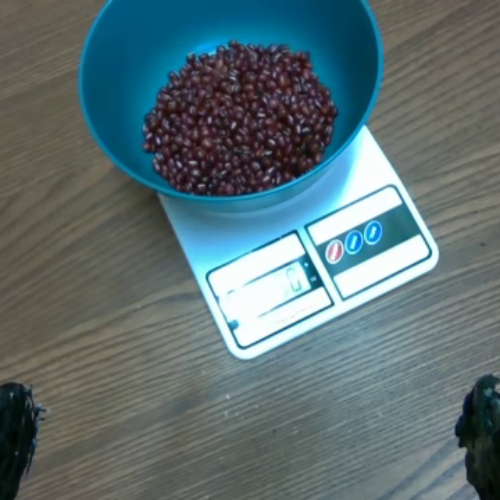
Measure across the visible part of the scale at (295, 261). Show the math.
Real span ≈ 15.2 cm
Opposite edges: (197, 282), (404, 187)
Span in pixels = √((404 − 197)² + (282 − 187)²) = 228 px
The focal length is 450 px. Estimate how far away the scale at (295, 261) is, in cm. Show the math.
Distance = focal length × real span / span in pixels = 450 × 15.2 / 228 = 30.0 cm
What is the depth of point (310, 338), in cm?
30.1
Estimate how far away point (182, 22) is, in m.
0.302
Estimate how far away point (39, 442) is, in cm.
29.7
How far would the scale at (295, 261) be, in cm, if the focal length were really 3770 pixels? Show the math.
Distance = focal length × real span / span in pixels = 3770 × 15.2 / 228 = 251.3 cm
